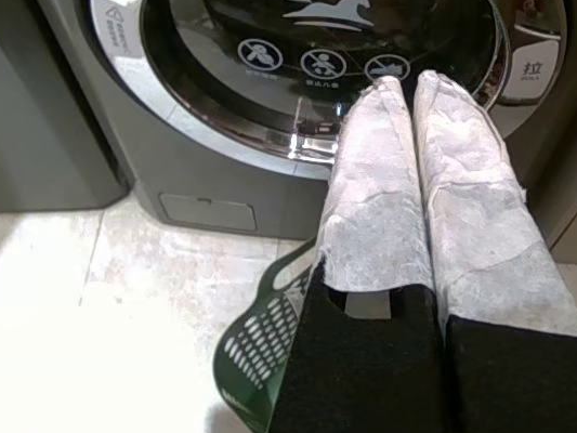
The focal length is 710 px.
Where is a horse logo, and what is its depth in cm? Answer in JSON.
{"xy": [342, 14], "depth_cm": 74.6}
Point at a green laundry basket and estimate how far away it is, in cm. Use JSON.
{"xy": [256, 342], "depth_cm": 95.4}
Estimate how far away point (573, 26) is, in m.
0.75
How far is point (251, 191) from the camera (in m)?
1.11
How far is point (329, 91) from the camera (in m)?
0.85
